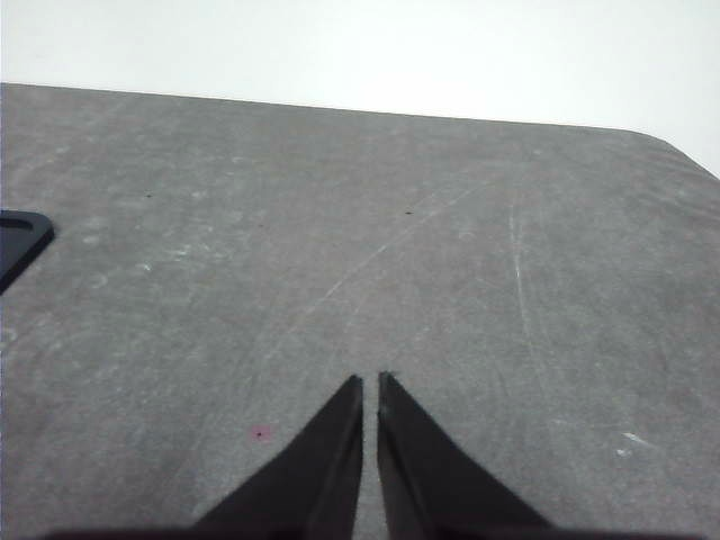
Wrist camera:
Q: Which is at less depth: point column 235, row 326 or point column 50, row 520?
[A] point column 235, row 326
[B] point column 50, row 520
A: B
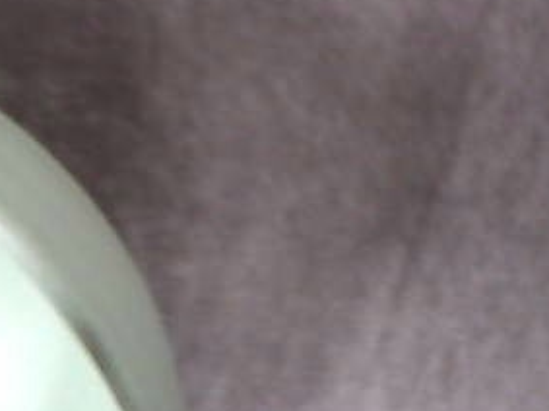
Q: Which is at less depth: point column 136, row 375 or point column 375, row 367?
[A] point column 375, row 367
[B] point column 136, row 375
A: B
